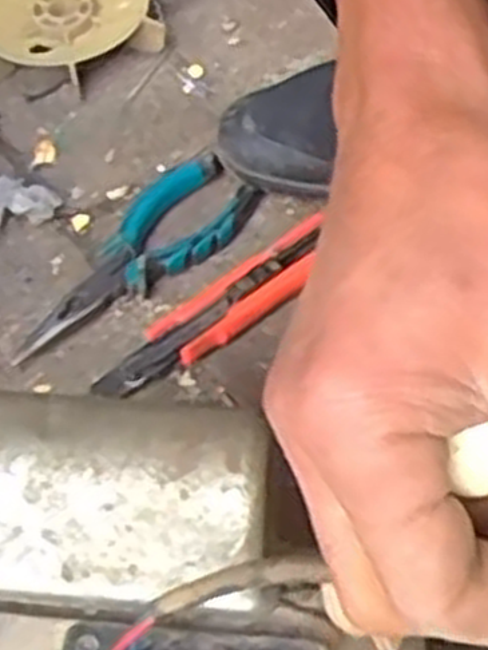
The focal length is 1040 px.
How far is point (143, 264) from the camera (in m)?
0.558
